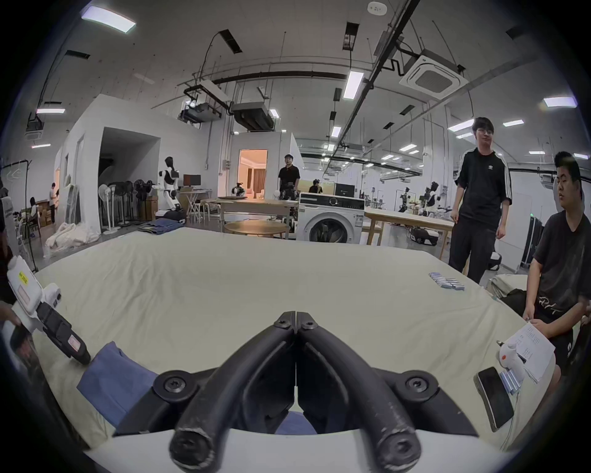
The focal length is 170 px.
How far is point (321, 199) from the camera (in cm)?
146.8
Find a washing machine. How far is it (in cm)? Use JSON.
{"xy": [327, 219], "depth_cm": 151.4}
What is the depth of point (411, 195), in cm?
568.6
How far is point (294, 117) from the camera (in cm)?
712.0
